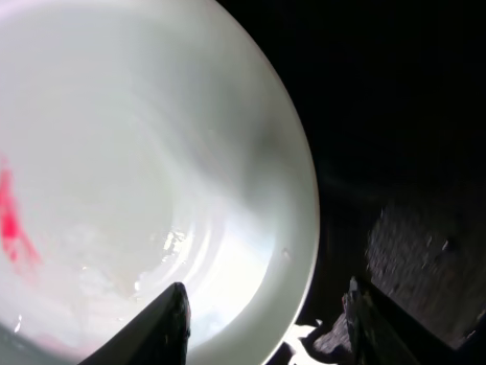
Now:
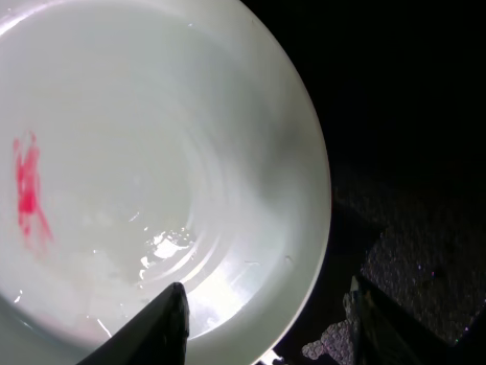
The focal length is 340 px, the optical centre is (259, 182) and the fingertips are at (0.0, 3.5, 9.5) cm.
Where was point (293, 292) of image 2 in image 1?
[293, 285]
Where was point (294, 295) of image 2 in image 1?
[294, 288]
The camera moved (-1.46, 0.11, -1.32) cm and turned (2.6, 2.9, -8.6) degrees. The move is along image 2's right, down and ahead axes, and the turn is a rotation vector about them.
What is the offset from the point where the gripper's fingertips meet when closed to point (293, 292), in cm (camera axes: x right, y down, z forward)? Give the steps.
Same point in image 1: (293, 285)
Lens distortion: small
Without the rotation = (293, 285) rotated by (-2.6, -2.9, 8.6) degrees = (259, 304)
Disparity in x = 259 - 293 = -34 px
Pixels from centre = 259 - 259 = 0 px
Depth = (focal length × move right - pixels from centre × move ahead) / disparity = (340 × (-1.46) - 0 × (-1.32)) / (-34) = (-496.4 - 0) / (-34) = -496.4 / (-34) = 14.6 cm
Right of the camera = (x - centre x) × depth / focal length = (293 - 259) × 14.6 / 340 = 1.5 cm
Down from the camera = (y - centre y) × depth / focal length = (292 - 182) × 14.6 / 340 = 4.7 cm
From the fingertips = (right, down, depth) - fingertips = (1.5, 4.7, 14.6) - (0.0, 3.5, 9.5) = (1.5, 1.2, 5.1) cm
Between the fingers? no
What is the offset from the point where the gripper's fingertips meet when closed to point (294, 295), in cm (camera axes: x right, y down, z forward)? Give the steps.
Same point in image 1: (294, 288)
Lens distortion: small
Without the rotation = (294, 288) rotated by (-2.6, -2.9, 8.6) degrees = (260, 308)
Disparity in x = 260 - 294 = -34 px
Pixels from centre = 260 - 259 = 1 px
Depth = (focal length × move right - pixels from centre × move ahead) / disparity = (340 × (-1.46) - 1 × (-1.32)) / (-34) = (-496.4 - (-1.32)) / (-34) = -495.08 / (-34) = 14.6 cm
Right of the camera = (x - centre x) × depth / focal length = (294 - 259) × 14.6 / 340 = 1.5 cm
Down from the camera = (y - centre y) × depth / focal length = (295 - 182) × 14.6 / 340 = 4.9 cm
From the fingertips = (right, down, depth) - fingertips = (1.5, 4.9, 14.6) - (0.0, 3.5, 9.5) = (1.5, 1.4, 5.1) cm
Between the fingers? no
